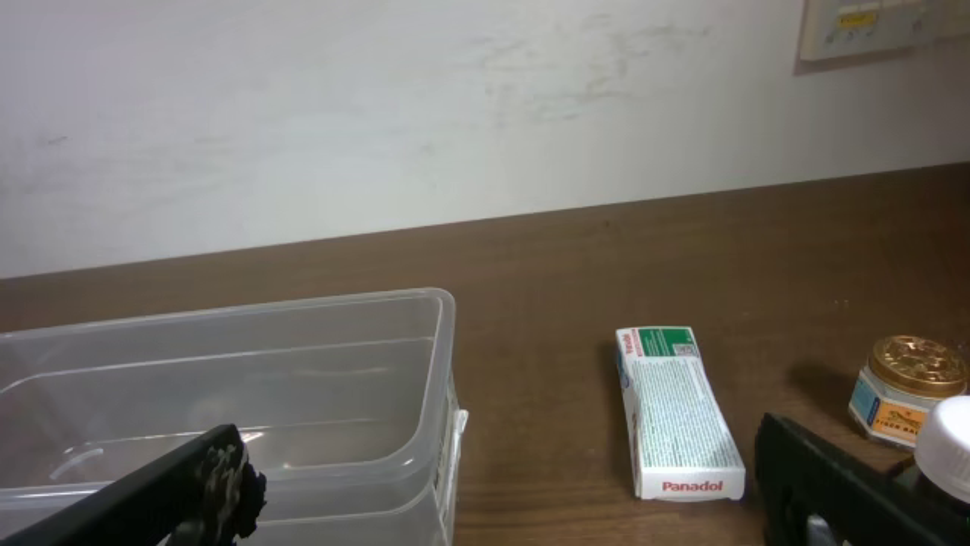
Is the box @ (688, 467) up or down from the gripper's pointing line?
In the gripper's own frame, the vertical direction toward the box @ (688, 467) is down.
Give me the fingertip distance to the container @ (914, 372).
Around 0.273m, I'd say.
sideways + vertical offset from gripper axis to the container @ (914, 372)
The in-plane displacement from the gripper axis to the container @ (914, 372) amounts to 0.222m to the right and 0.080m down.
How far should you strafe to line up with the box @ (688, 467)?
Roughly 0.105m to the right for the box @ (688, 467).
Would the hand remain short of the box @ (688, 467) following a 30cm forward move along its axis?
no
